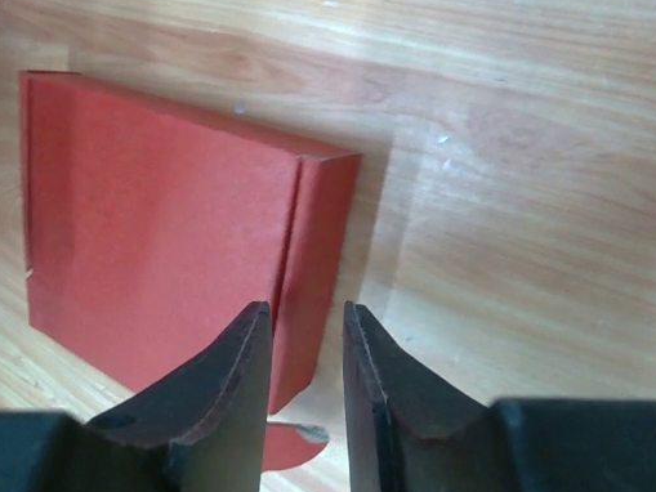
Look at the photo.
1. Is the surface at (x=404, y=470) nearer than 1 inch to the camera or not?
no
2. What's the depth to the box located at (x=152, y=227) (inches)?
approx. 6.9 inches
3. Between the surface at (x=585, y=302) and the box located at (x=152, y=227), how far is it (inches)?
approx. 5.0 inches
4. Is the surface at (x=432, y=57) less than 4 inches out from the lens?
no
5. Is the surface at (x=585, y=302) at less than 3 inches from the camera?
no
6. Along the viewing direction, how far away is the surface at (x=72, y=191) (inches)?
approx. 7.6 inches
